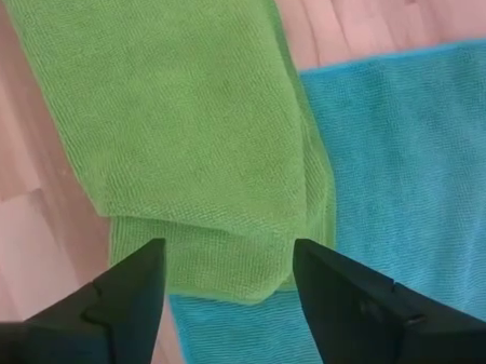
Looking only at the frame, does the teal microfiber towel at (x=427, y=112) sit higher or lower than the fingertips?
higher
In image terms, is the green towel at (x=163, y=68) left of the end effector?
yes
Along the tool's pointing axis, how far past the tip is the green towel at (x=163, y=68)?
4.3 inches
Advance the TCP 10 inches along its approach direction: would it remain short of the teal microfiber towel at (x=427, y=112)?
no
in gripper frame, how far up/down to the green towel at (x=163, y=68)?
2.0 inches up
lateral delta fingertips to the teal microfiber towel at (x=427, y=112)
5.3 inches to the right
